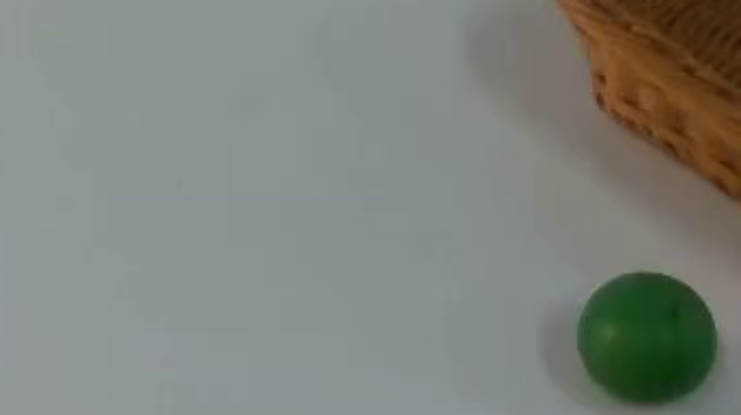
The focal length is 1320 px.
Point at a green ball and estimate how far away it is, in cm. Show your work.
Location: (647, 334)
Edges: (647, 274), (647, 403)
Apparent size = 403 - 274 = 129 px
Actual size: about 4.2 cm
Distance = focal length * actual size / apparent size = 1320 * 4.2 / 129 = 43.0 cm
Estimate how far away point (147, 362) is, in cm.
46.2
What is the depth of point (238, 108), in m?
0.541
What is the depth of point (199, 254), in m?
0.492
